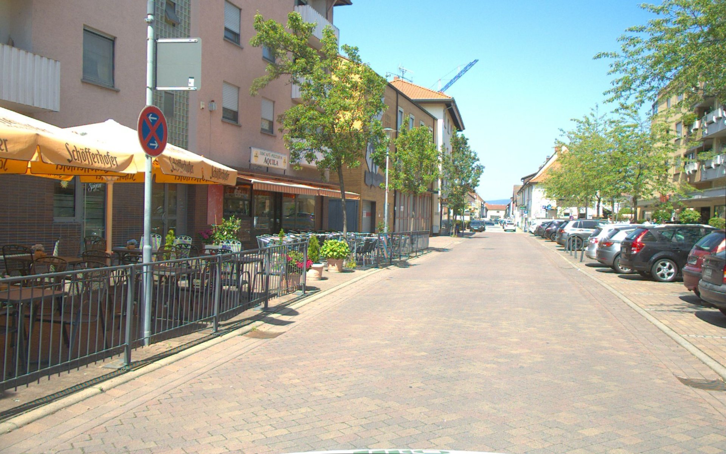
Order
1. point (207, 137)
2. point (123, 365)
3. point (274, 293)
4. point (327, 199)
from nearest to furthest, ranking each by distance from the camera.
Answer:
point (123, 365) → point (274, 293) → point (207, 137) → point (327, 199)

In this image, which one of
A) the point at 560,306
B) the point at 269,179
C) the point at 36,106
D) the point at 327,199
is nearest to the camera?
the point at 560,306

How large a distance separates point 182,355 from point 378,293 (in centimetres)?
640

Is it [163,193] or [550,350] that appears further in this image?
[163,193]

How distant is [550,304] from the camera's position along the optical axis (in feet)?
38.6

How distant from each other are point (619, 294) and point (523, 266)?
24.6 ft

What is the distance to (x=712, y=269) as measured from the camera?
33.2ft

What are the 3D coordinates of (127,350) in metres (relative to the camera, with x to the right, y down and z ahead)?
(-2.76, 1.39, 6.97)

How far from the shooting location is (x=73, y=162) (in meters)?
6.32

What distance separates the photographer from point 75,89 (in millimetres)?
15492

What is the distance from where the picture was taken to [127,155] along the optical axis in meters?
7.21

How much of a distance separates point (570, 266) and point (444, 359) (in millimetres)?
15455

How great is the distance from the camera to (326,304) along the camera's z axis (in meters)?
11.4

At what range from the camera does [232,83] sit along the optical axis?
890 inches

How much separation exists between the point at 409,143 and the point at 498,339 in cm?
2287

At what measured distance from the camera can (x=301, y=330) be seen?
8880 mm

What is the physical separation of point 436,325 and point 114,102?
12095 mm

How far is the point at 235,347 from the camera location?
25.5 ft

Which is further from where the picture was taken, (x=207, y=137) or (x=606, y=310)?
(x=207, y=137)

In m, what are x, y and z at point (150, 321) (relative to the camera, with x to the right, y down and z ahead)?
(-2.65, 1.13, 7.39)

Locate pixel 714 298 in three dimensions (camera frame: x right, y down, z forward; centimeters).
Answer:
(560, 116, 991)

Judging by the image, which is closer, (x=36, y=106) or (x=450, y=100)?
(x=36, y=106)

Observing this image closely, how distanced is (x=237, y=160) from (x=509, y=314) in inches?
600
